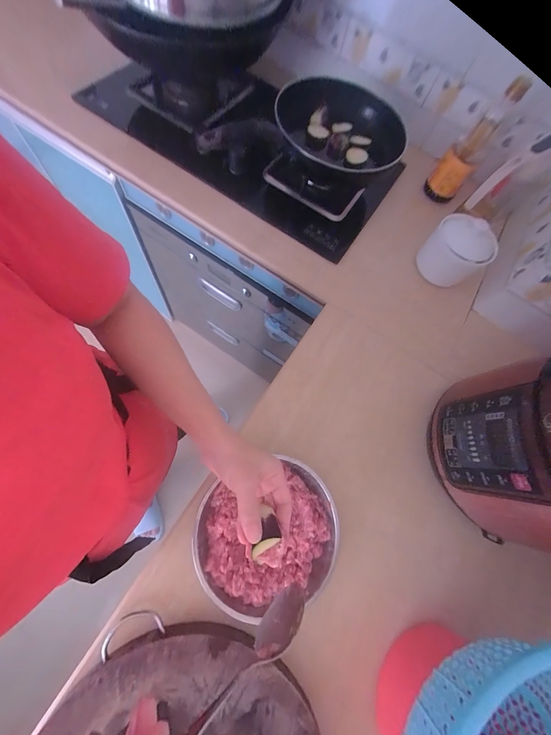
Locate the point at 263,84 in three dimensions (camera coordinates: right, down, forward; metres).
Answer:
(-0.031, -0.751, 0.711)

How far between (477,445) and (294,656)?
369mm

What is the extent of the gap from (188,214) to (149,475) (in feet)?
1.735

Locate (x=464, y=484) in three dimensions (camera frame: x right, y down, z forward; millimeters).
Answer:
(263, 163, 373)

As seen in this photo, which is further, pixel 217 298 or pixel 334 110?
pixel 217 298

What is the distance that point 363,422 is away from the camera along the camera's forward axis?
46.9 centimetres

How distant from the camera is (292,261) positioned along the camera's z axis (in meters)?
0.567

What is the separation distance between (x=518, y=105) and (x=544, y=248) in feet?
0.965

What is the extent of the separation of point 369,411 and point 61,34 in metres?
1.613

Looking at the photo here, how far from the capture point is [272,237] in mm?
589

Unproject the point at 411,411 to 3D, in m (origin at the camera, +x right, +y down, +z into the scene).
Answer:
(0.242, 0.079, 0.476)

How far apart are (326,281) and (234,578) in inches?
20.37

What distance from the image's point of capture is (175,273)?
87.5 cm

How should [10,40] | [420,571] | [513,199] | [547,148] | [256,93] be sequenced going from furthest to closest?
[10,40], [256,93], [513,199], [547,148], [420,571]

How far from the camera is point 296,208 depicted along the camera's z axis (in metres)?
0.634

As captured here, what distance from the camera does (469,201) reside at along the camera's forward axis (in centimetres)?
55.1

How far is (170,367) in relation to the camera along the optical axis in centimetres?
31.9

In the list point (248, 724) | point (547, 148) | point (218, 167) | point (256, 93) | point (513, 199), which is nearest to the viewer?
point (248, 724)

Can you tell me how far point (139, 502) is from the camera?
0.328 meters

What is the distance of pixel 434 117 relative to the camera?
657mm

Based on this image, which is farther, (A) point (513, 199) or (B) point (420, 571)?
(A) point (513, 199)

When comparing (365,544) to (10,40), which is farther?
(10,40)

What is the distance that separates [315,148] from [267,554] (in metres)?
0.758
